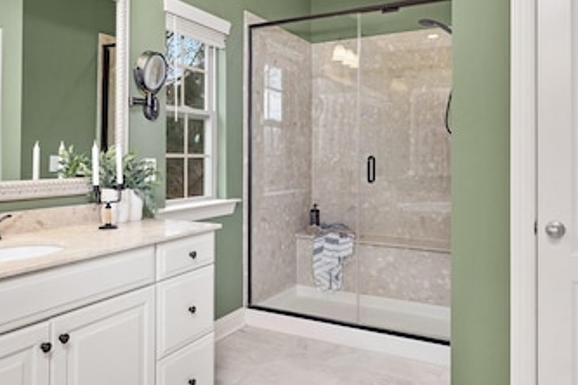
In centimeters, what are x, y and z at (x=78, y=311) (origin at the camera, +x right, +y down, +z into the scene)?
(-69, 38, 161)

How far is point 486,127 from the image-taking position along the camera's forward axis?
6.85 feet

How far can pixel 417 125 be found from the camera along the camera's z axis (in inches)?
148

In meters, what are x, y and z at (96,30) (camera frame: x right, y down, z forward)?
(-0.91, -0.77, 2.21)

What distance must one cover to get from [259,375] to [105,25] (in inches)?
78.7

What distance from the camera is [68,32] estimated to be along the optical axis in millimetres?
2087

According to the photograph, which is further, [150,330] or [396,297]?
[396,297]

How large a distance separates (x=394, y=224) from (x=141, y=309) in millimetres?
2457

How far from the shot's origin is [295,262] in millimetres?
4073

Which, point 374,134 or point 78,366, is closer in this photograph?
point 78,366

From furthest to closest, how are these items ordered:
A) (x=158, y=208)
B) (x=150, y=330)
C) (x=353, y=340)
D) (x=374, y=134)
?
(x=374, y=134)
(x=353, y=340)
(x=158, y=208)
(x=150, y=330)

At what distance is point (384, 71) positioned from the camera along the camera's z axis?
376cm

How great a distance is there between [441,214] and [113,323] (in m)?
2.69

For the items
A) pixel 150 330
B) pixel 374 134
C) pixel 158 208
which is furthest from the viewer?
pixel 374 134

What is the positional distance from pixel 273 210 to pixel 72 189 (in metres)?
1.91

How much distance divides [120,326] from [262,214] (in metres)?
2.05

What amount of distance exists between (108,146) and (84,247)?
0.77 m

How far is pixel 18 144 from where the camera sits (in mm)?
1909

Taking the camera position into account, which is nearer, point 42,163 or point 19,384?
point 19,384

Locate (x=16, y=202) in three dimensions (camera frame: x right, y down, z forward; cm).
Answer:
(-110, 3, 193)

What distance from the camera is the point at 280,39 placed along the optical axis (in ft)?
12.3

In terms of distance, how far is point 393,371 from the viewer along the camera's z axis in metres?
2.88

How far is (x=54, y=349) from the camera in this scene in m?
1.53
